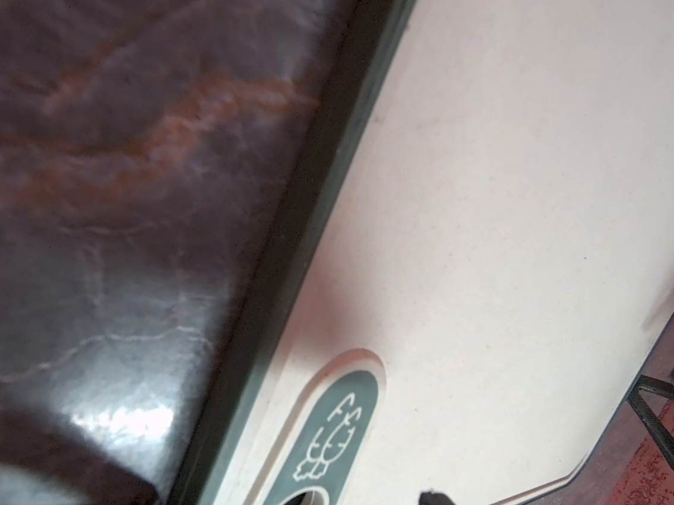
Q1. How far would I have to move to get from point [420, 108] to point [155, 268] in a straight line? I need it in cm.
A1. 6.2

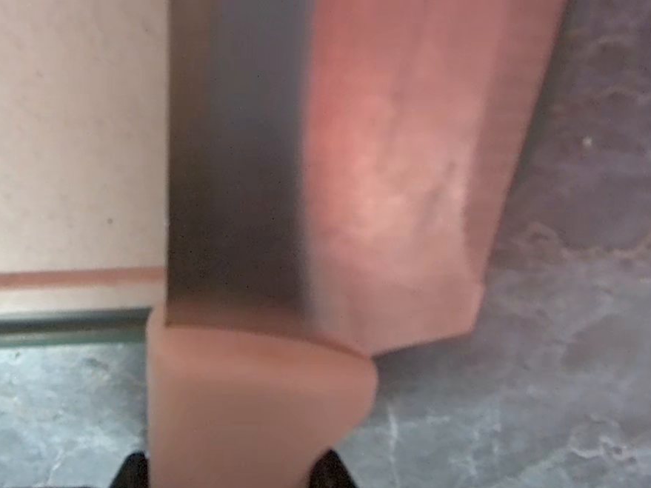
Q2. How far would I have to move to get from point [32, 117] to point [518, 86] in a straight line? I need it in cm.
A2. 7.2

